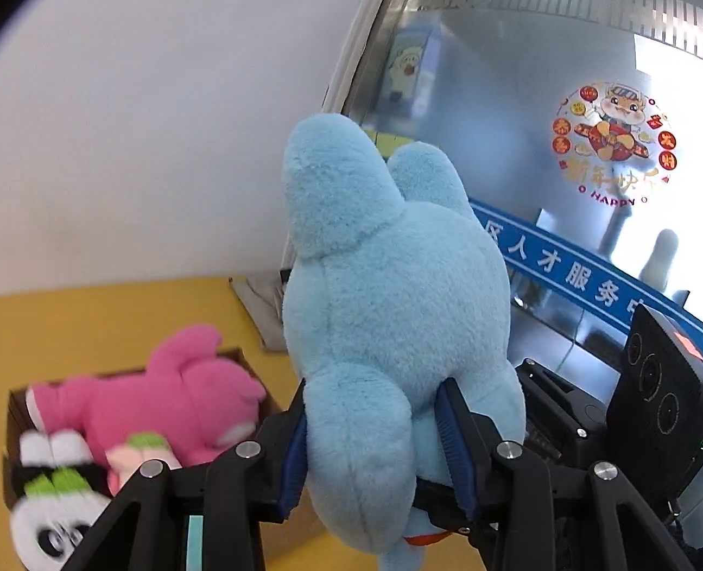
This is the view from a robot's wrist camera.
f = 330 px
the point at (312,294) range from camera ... 0.102 m
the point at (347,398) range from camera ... 0.091 m
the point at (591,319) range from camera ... 0.579 m
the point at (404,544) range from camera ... 0.104 m
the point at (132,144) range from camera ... 0.639 m
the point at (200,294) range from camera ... 0.855 m
